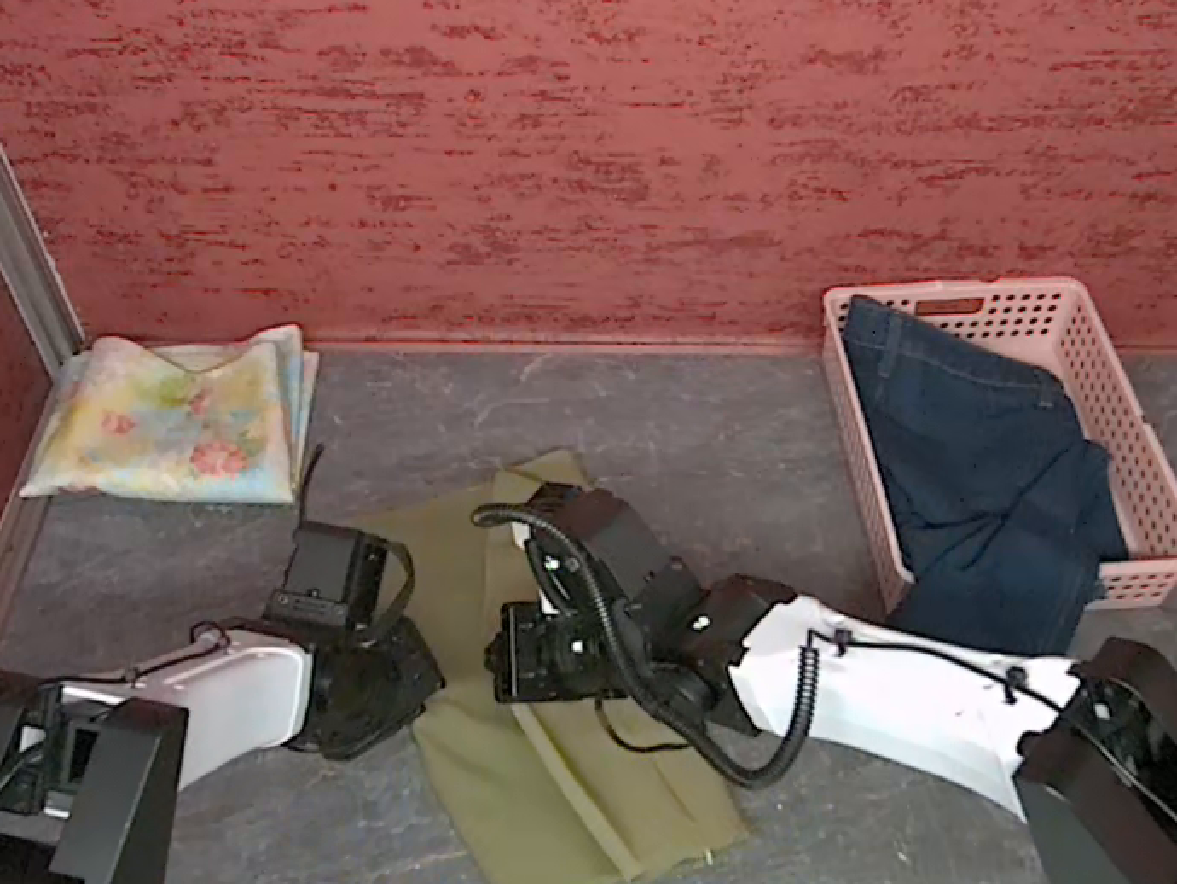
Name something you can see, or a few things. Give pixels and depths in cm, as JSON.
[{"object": "floral pastel skirt", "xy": [195, 417], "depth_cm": 114.7}, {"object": "blue denim skirt", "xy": [937, 388], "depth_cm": 117.4}]
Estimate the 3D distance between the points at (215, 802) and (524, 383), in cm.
49.1
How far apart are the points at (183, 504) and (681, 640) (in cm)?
59.0
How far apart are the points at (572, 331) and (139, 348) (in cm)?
42.2
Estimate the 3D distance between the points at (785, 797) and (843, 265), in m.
0.520
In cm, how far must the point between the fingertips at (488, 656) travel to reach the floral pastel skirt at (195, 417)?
42.5
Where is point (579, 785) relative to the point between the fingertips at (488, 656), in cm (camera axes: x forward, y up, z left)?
-4.6, -8.3, -6.7
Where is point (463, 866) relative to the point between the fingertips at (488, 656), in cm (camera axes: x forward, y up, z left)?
-0.3, -15.3, 1.8
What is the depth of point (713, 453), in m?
1.161
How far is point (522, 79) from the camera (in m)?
1.027
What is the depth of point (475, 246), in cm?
117.8
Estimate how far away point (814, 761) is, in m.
0.962
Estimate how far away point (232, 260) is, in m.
1.204
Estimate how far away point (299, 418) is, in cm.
116.9
